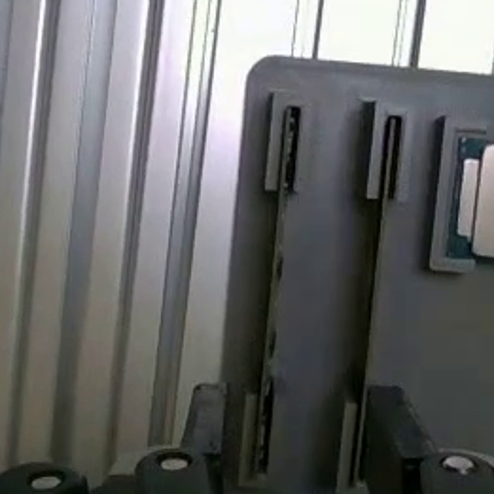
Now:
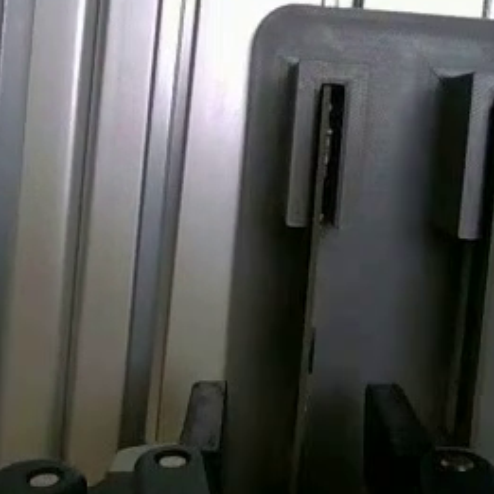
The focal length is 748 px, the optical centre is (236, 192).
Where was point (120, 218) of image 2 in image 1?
[163, 188]
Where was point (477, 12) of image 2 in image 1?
[388, 60]
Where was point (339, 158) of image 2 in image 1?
[297, 150]
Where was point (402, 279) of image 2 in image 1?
[338, 227]
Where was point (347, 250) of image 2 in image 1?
[304, 209]
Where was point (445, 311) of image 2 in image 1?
[366, 247]
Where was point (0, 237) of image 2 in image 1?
[87, 200]
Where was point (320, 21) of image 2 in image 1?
[289, 67]
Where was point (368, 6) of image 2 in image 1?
[319, 57]
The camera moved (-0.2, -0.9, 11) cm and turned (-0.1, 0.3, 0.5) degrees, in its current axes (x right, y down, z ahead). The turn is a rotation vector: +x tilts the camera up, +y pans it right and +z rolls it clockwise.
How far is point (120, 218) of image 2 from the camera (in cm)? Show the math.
In image 1: (163, 188)
Lens distortion: small
Corrected for the turn = (163, 188) rotated by (0.1, -0.3, -0.5) degrees = (159, 187)
Disparity in x = 159 - 120 = 39 px
Pixels from centre = 159 - 236 = -77 px
Depth = (focal length * move right - pixels from centre * move ahead) / disparity = (748 * (-0.2) - (-77) * 11) / 39 = (-149.6 - (-847)) / 39 = 697.4 / 39 = 17.9 cm
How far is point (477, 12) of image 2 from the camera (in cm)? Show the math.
In image 1: (388, 60)
Lens distortion: small
Corrected for the turn = (388, 60) rotated by (0.1, -0.3, -0.5) degrees = (383, 57)
Disparity in x = 383 - 477 = -94 px
Pixels from centre = 383 - 236 = 147 px
Depth = (focal length * move right - pixels from centre * move ahead) / disparity = (748 * (-0.2) - 147 * 11) / (-94) = (-149.6 - 1617) / (-94) = -1766.6 / (-94) = 18.8 cm
